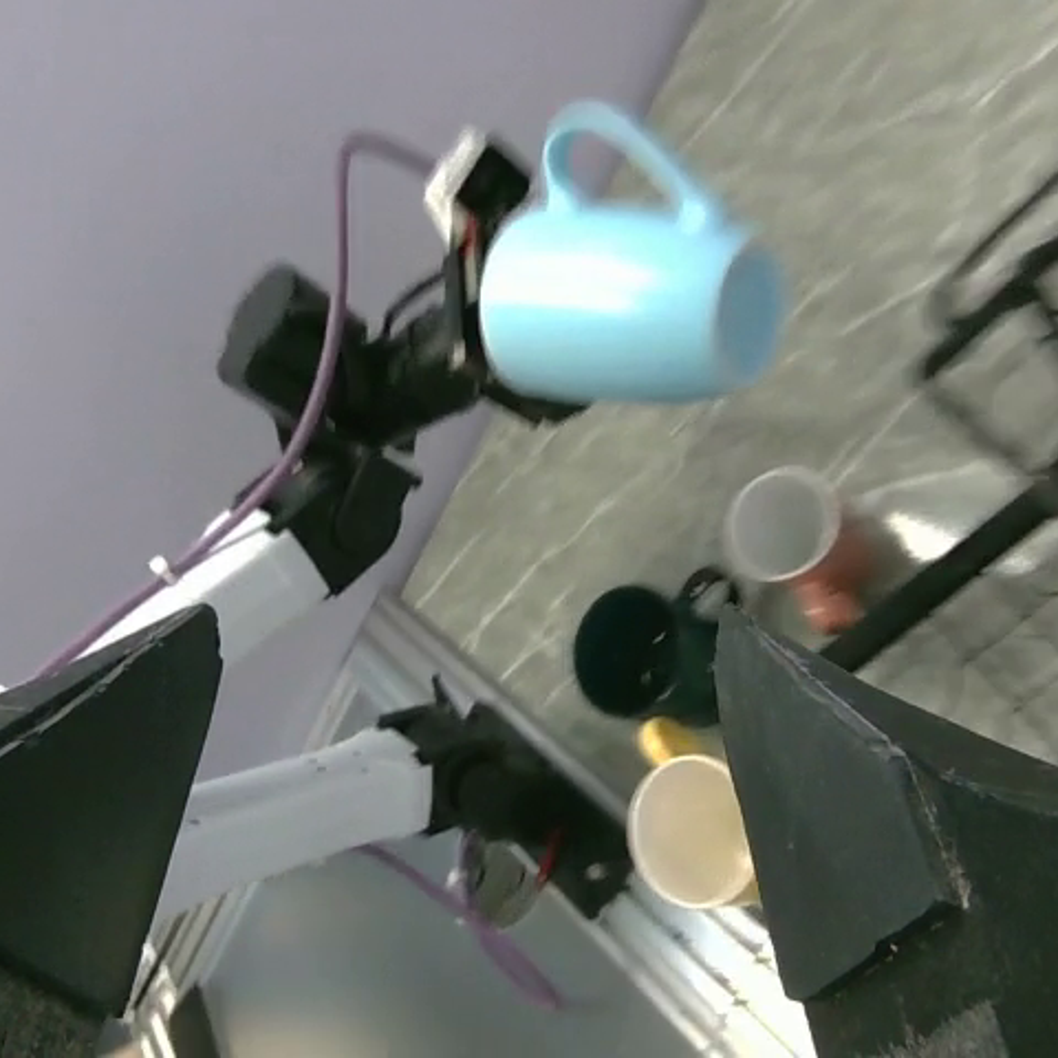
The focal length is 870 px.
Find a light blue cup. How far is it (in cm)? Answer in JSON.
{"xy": [618, 287], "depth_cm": 32.4}
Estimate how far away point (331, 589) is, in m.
0.477
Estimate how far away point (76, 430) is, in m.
0.662
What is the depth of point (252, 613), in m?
0.454
